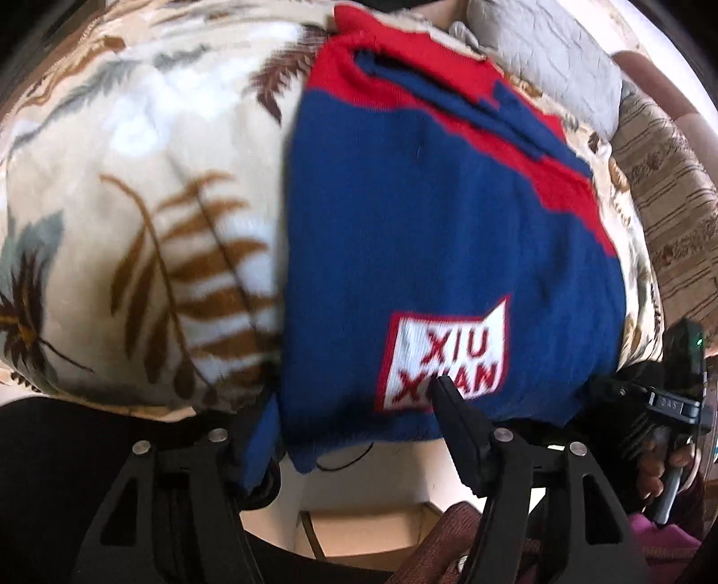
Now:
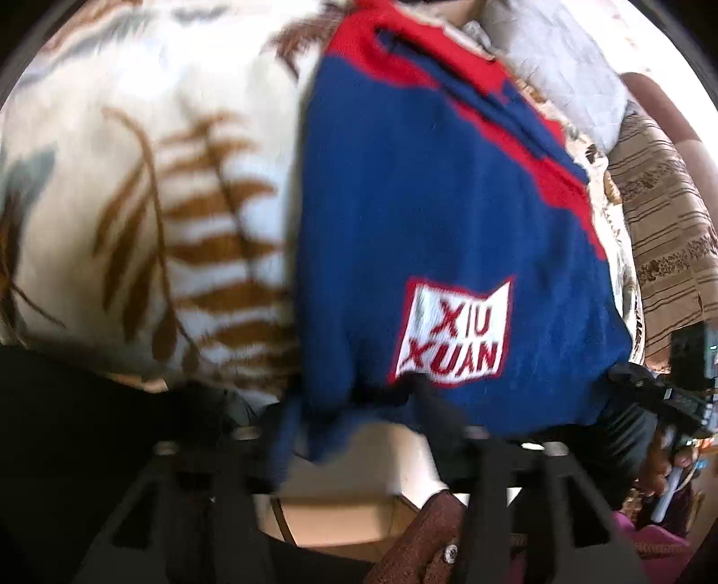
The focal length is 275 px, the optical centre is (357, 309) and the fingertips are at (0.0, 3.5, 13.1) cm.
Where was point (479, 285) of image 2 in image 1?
[473, 308]
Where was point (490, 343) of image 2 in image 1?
[488, 363]
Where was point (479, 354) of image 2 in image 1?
[476, 375]
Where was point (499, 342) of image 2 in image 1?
[499, 361]
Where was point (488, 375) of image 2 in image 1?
[486, 394]
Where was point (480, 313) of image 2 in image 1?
[476, 336]
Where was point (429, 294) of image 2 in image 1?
[414, 326]
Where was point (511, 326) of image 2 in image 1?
[510, 343]
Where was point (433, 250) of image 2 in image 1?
[420, 281]
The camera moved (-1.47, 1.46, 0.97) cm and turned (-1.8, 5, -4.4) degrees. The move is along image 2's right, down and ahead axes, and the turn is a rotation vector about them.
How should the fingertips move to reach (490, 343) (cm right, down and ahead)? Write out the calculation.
Match in image 1: (488, 363)
Lens distortion: small
With the camera's turn undone = (488, 363) rotated by (1.8, -5, 4.4) degrees = (455, 361)
Disparity in x = 455 − 490 = -35 px
Pixels from centre = 455 − 357 = 98 px
Depth = (focal length × move right − pixels from centre × move ahead) / disparity = (275 × (-1.47) − 98 × 0.97) / (-35) = (-404.25 − 95.06) / (-35) = -499.31 / (-35) = 14.3 cm
Right of the camera ≈ 7.5 cm
Down from the camera ≈ 1.9 cm
From the fingertips = (right, down, depth) − fingertips = (7.5, 1.9, 14.3) − (0.0, 3.5, 13.1) = (7.5, -1.6, 1.2) cm
Is that point where the fingertips would close? no
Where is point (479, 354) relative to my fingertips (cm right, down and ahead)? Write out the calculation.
Match in image 1: (476, 375)
Lens distortion: small
With the camera's turn undone = (476, 375) rotated by (1.8, -5, 4.4) degrees = (443, 372)
Disparity in x = 443 − 479 = -36 px
Pixels from centre = 443 − 357 = 86 px
Depth = (focal length × move right − pixels from centre × move ahead) / disparity = (275 × (-1.47) − 86 × 0.97) / (-36) = (-404.25 − 83.42) / (-36) = -487.67 / (-36) = 13.5 cm
Right of the camera ≈ 6.5 cm
Down from the camera ≈ 2.4 cm
From the fingertips = (right, down, depth) − fingertips = (6.5, 2.4, 13.5) − (0.0, 3.5, 13.1) = (6.5, -1.1, 0.4) cm
Is that point where the fingertips would close? no
